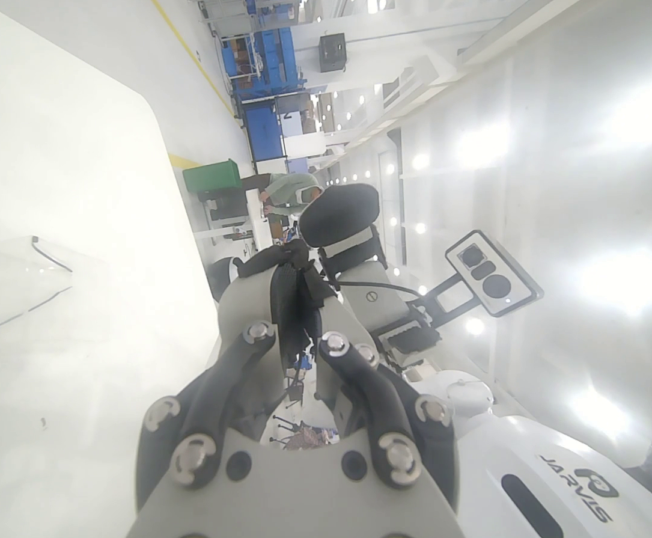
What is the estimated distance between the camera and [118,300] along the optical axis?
361mm

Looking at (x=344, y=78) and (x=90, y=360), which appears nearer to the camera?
(x=90, y=360)

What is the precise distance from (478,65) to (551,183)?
2433 millimetres

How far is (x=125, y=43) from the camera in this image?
6.113 feet

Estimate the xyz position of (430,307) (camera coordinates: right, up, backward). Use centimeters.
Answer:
(10.2, -3.9, -27.7)

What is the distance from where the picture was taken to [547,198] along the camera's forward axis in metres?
4.184

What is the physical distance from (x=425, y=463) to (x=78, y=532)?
1.258ft

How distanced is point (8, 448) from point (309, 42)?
686.0cm

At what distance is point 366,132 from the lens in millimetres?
6986

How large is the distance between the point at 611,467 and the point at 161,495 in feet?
1.696

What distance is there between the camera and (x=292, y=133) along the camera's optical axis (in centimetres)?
672.9

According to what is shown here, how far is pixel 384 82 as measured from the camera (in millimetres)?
5938

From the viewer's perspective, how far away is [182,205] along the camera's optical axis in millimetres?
649

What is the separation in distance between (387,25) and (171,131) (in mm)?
4834

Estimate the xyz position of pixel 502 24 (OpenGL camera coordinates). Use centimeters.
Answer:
(252.9, 353.9, -422.1)

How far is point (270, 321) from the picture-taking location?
10.3 cm

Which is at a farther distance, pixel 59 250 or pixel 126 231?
pixel 126 231

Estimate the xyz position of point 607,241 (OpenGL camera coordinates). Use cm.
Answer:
(348.9, 32.6, -368.7)

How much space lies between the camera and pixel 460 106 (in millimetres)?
5217

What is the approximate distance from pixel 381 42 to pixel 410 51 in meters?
0.577

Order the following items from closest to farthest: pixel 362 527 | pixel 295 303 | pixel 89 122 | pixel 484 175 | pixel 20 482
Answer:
pixel 362 527
pixel 295 303
pixel 20 482
pixel 89 122
pixel 484 175

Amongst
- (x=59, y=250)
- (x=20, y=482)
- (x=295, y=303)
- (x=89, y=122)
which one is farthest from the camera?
(x=89, y=122)

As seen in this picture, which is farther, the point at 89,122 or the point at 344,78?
the point at 344,78
